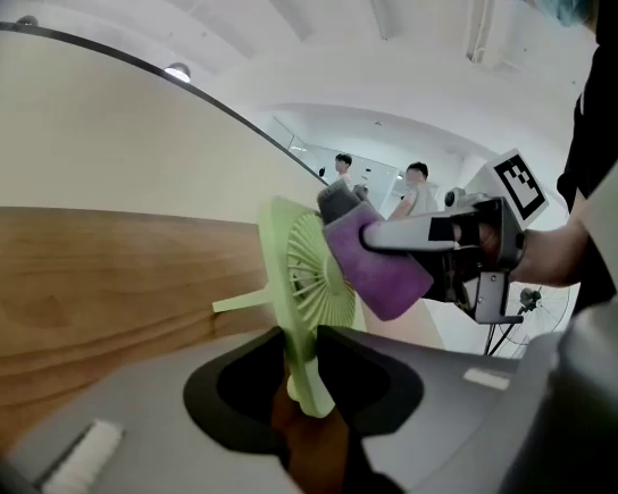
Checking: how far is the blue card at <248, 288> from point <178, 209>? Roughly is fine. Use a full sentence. I don't see a blue card.
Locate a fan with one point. <301, 281>
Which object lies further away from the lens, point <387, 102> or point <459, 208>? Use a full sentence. Of point <387, 102> and point <459, 208>, the one farther from the camera is point <387, 102>.
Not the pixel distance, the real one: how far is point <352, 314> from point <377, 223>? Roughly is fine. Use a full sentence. The vector from point <352, 314> to point <377, 223> has a length of 88 mm.
